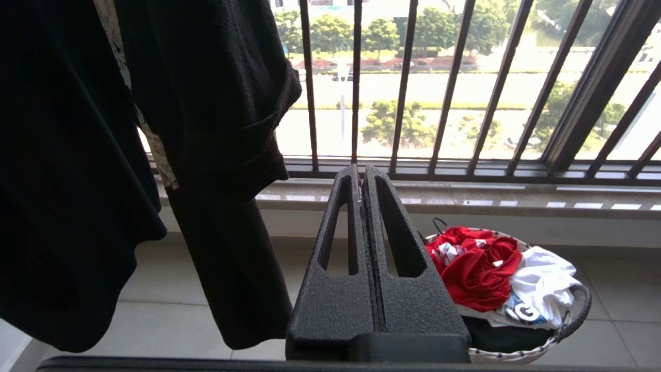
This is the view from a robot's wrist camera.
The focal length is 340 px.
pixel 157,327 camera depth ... 109.4 centimeters
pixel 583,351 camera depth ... 99.7 centimeters
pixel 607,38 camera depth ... 82.4 centimeters
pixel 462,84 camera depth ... 90.9 centimeters
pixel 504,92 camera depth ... 92.5 centimeters
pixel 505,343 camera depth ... 70.8 centimeters
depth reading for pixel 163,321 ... 110.9 centimeters
